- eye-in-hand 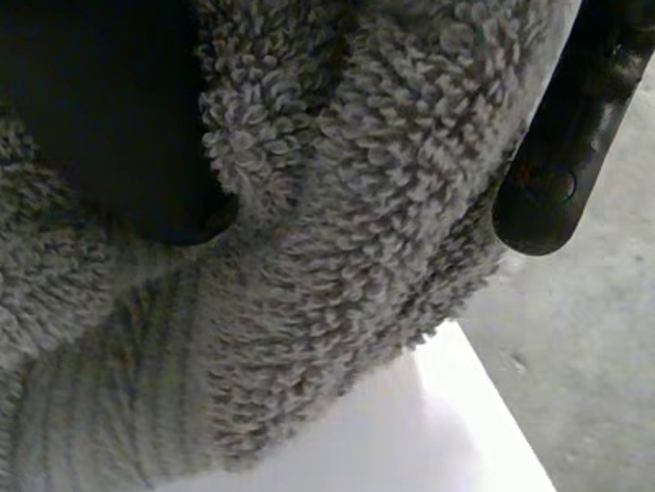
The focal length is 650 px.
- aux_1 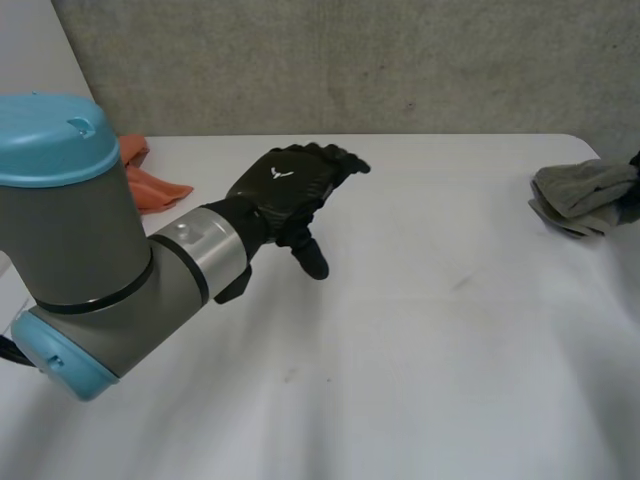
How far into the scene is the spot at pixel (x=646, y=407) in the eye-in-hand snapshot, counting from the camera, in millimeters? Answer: 581 millimeters
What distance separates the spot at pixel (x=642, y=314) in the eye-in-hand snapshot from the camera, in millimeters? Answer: 552 millimeters
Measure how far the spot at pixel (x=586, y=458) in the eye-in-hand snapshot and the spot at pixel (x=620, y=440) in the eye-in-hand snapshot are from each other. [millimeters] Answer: 34 millimeters
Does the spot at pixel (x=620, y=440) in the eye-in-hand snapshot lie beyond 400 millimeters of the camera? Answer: Yes
